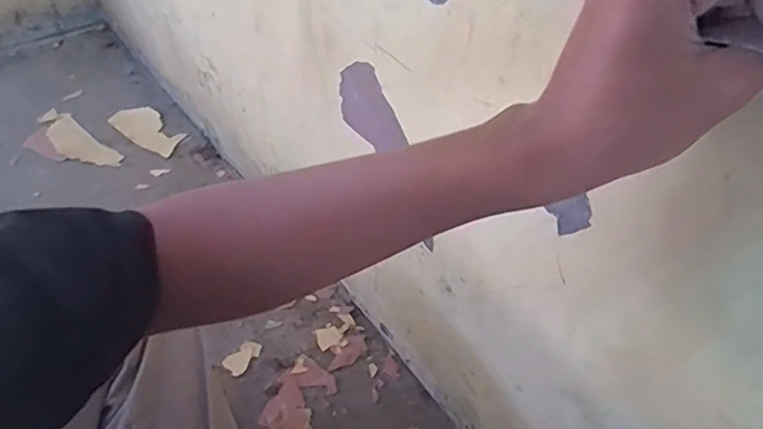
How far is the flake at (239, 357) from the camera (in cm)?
78.7
